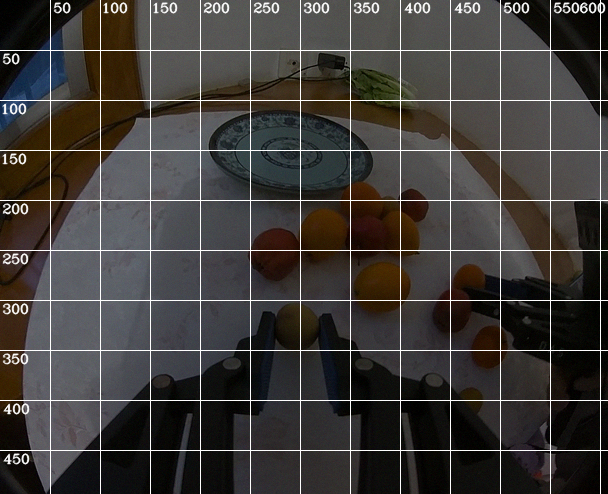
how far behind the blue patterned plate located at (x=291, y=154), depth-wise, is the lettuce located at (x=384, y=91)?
0.188 m
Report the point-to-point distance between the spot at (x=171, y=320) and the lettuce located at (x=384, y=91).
0.606 m
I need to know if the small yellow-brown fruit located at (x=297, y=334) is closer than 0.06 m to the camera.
no
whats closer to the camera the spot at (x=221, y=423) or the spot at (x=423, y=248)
the spot at (x=221, y=423)
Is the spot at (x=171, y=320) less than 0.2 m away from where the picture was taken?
yes
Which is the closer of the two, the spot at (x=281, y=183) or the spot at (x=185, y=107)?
the spot at (x=281, y=183)
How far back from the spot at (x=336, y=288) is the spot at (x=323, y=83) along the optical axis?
0.335 m
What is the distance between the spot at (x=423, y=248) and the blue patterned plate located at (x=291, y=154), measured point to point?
0.166 m
